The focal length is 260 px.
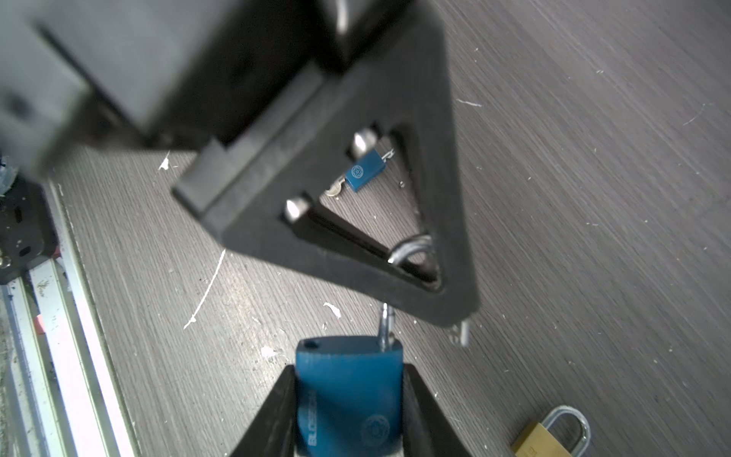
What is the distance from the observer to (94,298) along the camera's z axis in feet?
0.73

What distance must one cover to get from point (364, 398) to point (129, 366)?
232 millimetres

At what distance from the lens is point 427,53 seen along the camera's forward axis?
0.161 feet

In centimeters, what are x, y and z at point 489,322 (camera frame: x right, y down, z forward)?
(11.0, 6.7, 20.0)

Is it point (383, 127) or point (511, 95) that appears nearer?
point (383, 127)

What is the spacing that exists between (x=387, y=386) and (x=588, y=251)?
223mm

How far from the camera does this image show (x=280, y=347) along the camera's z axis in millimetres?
206

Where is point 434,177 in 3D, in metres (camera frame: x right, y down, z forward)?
(0.021, -0.012, 0.063)

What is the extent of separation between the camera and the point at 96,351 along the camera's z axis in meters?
0.21

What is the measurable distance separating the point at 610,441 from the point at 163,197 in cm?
40.1

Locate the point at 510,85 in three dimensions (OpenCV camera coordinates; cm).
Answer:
(15.3, -13.0, 24.3)

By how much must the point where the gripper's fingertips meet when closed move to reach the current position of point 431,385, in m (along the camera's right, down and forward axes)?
(0.063, 0.059, 0.099)

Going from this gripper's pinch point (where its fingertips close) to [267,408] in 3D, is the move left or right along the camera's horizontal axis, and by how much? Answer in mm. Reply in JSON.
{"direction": "left", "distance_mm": 22}

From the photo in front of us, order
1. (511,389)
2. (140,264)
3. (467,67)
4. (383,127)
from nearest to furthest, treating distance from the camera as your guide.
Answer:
(383,127)
(511,389)
(140,264)
(467,67)

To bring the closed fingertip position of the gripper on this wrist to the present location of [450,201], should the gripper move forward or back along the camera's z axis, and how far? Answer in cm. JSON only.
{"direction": "back", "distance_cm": 2.7}

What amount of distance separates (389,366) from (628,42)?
36.8 centimetres

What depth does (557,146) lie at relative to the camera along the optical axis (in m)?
0.23

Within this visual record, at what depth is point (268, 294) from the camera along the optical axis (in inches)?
8.48

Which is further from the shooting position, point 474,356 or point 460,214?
point 474,356

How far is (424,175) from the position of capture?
62 millimetres

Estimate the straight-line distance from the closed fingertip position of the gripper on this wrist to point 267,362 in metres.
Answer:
0.14

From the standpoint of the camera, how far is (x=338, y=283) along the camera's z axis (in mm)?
74

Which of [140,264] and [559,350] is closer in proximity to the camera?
[559,350]

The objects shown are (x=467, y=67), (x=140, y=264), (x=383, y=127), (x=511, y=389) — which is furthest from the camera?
(x=467, y=67)

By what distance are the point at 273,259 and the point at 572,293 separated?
9.52 inches

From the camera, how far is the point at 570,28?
0.25 meters

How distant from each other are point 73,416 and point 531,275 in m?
0.38
